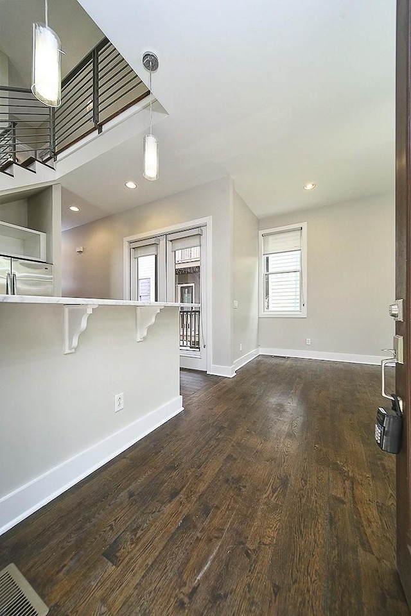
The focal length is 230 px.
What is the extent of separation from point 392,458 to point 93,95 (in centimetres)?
454

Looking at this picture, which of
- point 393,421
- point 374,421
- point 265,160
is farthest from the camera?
point 265,160

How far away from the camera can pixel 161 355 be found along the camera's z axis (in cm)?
196

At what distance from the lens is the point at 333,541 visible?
3.18ft

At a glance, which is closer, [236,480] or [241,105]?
[236,480]

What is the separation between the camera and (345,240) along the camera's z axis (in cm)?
427

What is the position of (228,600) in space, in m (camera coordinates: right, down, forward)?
(0.08, 0.97, 0.77)

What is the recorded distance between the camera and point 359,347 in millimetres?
4141

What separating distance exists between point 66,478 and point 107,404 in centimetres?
40

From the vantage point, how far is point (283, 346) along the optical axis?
482 cm

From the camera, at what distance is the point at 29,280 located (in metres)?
3.45

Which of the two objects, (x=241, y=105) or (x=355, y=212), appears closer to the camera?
(x=241, y=105)

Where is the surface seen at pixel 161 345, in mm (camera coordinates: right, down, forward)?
(-375, 320, 1966)

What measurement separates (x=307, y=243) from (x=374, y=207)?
3.87ft

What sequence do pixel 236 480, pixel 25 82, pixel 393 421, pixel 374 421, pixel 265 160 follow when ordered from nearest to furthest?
pixel 393 421
pixel 236 480
pixel 374 421
pixel 265 160
pixel 25 82

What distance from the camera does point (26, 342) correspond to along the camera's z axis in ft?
3.54

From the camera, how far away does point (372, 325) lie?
406 centimetres

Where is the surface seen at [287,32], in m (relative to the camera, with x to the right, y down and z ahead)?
(0.59, -1.98, 1.65)

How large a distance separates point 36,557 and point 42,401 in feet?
1.92

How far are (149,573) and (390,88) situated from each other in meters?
3.69

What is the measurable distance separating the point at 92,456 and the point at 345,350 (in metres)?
4.35

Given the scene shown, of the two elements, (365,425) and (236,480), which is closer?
(236,480)

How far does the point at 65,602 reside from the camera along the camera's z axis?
0.75 meters
